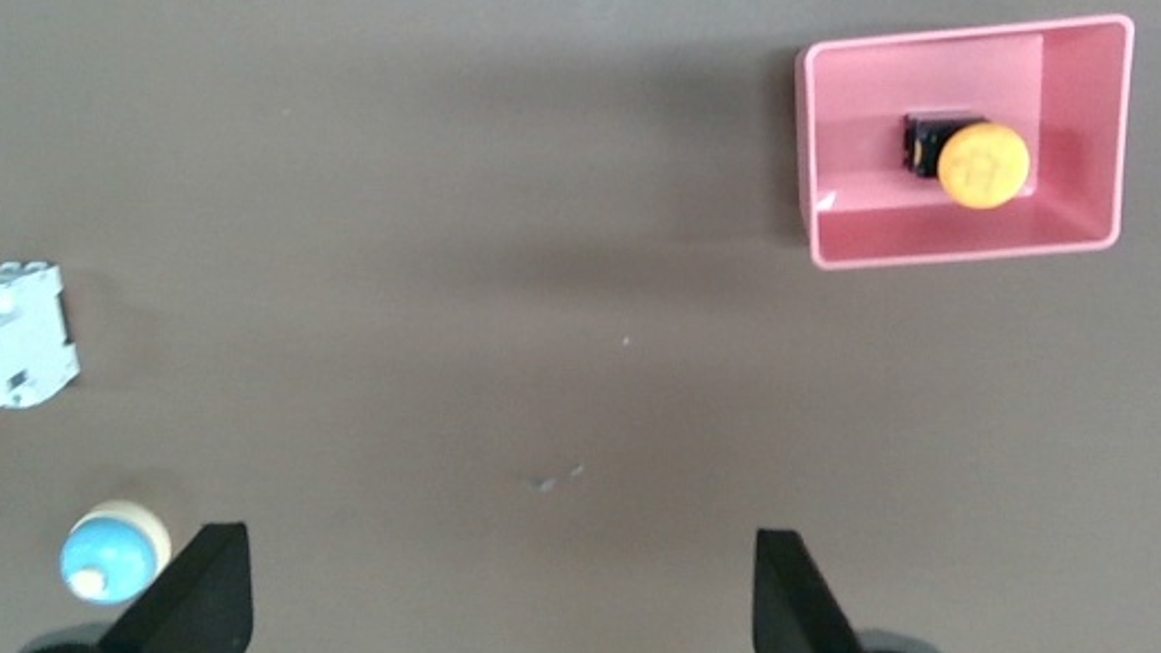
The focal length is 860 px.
The true width of the pink box is 148 mm.
Given the pink box and the yellow button, the farther one from the lens is the pink box.
